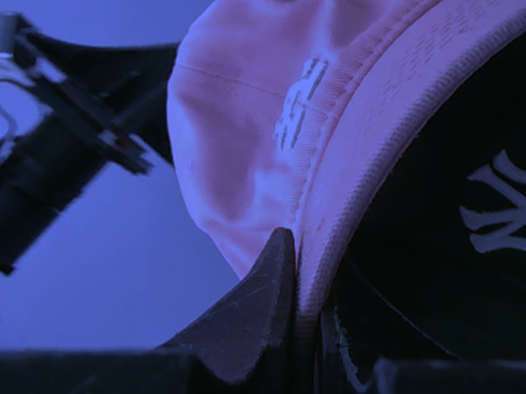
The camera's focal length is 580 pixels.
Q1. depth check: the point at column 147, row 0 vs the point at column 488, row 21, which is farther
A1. the point at column 147, row 0

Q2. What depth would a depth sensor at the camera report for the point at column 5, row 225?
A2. 0.417 m

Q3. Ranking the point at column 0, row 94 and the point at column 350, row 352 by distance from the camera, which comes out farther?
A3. the point at column 0, row 94

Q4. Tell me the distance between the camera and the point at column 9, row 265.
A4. 0.442 m

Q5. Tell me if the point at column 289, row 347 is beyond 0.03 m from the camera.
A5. yes

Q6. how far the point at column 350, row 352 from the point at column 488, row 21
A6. 0.063 m

